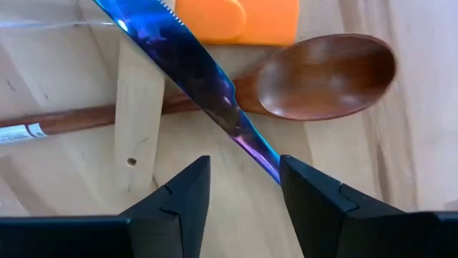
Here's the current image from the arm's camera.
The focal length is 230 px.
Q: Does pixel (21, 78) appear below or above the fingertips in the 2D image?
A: Pixel (21, 78) appears above the fingertips in the 2D image.
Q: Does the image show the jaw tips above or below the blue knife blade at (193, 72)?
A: In the image, the jaw tips are below the blue knife blade at (193, 72).
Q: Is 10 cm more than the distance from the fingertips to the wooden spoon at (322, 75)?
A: Yes
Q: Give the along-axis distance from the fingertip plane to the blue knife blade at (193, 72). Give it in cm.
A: Around 1.6 cm to go.
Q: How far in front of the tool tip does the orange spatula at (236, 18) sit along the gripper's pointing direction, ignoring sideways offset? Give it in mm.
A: 22 mm ahead.
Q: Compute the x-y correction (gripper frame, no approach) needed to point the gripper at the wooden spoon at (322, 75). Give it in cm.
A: To line the gripper up with the wooden spoon at (322, 75) in its own frame, it should move 3.5 cm right and 4.0 cm up.
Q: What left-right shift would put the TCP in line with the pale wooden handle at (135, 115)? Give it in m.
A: 0.059 m left to line up with the pale wooden handle at (135, 115).
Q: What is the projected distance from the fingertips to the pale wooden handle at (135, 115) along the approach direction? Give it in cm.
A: Looks like 2.1 cm.
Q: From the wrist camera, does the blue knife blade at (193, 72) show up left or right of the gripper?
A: left
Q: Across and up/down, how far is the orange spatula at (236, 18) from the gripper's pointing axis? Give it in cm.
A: The sideways and vertical offset from the gripper's axis to the orange spatula at (236, 18) is 0.6 cm left and 6.5 cm up.
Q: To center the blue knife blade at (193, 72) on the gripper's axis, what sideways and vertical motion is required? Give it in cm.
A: Aligning the claw with the blue knife blade at (193, 72) in gripper coordinates takes 2.7 cm left and 4.1 cm up.
